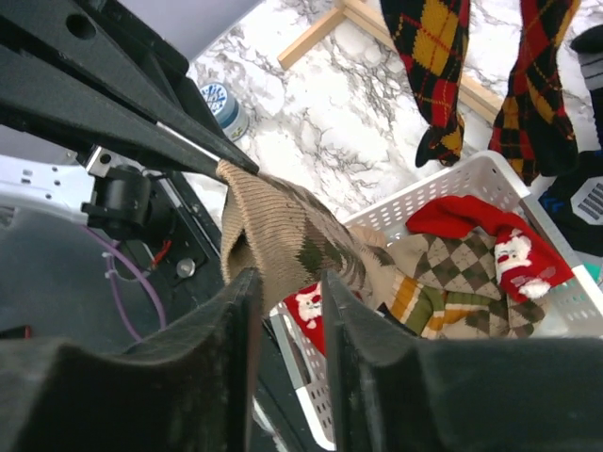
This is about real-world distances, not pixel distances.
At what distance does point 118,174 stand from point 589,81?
0.533 m

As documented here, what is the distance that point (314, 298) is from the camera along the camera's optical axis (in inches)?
17.34

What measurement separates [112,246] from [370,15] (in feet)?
1.760

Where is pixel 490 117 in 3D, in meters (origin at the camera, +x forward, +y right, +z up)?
(0.470, 0.239, 0.143)

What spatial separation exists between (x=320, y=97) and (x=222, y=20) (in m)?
0.293

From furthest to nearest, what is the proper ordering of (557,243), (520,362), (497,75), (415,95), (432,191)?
(497,75) > (432,191) > (557,243) > (415,95) > (520,362)

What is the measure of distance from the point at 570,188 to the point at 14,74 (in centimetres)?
47.8

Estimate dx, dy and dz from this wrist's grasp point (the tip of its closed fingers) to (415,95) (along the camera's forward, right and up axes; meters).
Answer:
(0.092, 0.079, 0.107)

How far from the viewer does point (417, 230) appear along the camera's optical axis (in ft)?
1.425

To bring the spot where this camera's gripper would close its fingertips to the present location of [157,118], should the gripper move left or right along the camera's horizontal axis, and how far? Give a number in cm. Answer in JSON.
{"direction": "left", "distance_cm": 5.1}

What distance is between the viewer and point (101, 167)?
0.439 m

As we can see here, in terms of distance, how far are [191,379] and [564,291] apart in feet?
1.347

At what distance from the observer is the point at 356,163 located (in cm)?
52.3

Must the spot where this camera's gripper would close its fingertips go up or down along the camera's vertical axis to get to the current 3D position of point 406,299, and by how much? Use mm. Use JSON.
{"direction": "down", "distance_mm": 59}

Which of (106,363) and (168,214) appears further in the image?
(168,214)

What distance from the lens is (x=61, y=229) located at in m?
0.650

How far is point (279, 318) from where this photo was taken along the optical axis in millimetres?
411

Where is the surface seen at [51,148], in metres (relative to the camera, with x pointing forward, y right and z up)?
(0.698, -0.484, 0.154)

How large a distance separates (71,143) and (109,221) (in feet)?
0.985

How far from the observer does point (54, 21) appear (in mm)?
127

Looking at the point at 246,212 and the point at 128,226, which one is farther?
the point at 128,226

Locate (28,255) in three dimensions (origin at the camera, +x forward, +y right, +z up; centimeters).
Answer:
(65.5, -49.5, -4.8)

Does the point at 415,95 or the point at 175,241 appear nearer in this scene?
the point at 415,95

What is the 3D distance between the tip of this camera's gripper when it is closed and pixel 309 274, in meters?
0.020

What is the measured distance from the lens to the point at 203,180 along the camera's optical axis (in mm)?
593

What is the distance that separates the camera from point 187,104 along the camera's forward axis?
7.10 inches

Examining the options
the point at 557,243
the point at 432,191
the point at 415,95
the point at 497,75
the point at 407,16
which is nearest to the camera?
the point at 407,16
